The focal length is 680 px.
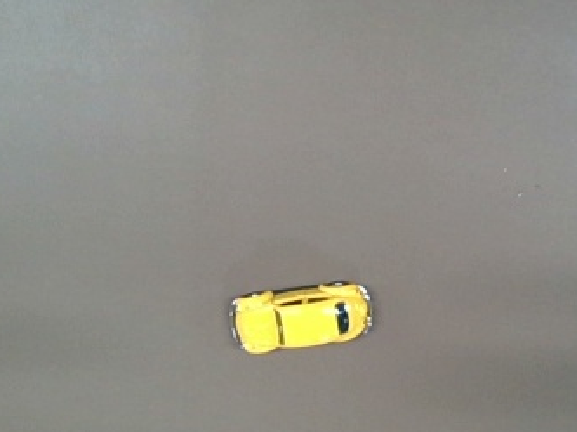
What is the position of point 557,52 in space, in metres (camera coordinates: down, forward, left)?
(-0.128, 0.509, -0.209)

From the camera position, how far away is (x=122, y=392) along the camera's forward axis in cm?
57.3

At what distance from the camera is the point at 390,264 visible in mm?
541

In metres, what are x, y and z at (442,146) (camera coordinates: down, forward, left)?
(-0.055, 0.526, -0.122)

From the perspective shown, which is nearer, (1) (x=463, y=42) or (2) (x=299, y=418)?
(1) (x=463, y=42)

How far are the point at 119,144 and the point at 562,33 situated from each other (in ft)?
1.175

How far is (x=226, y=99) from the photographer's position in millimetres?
534

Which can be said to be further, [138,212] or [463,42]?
[138,212]

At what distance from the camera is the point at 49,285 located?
0.566 m

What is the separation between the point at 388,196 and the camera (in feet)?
1.753

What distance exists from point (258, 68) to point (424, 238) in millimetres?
188

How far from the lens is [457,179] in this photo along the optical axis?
52.8 cm

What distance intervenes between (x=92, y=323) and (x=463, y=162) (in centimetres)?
32.9

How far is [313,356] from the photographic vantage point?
55.7 cm

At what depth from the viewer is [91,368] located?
57.2 cm

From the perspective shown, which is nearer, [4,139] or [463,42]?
[463,42]

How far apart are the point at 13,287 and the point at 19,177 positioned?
0.090 meters

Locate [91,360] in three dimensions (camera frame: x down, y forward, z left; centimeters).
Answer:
(12.0, 57.2, 16.3)

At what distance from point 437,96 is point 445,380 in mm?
234

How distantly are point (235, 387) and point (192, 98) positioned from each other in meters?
0.240

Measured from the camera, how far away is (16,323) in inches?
22.53
